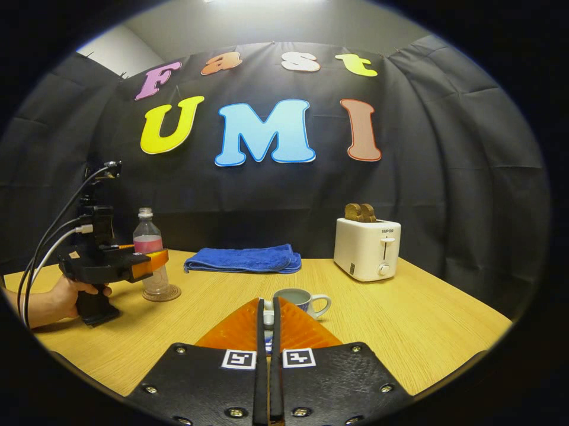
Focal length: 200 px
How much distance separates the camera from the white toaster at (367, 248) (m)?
It's 0.412 m away.

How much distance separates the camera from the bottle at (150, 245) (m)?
It's 0.277 m away.

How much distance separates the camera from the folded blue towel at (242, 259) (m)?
It's 0.543 m away.

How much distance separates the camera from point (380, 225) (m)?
It's 0.413 m away.

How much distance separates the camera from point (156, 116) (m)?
It's 0.598 m away.

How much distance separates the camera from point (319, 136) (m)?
It's 0.626 m away.

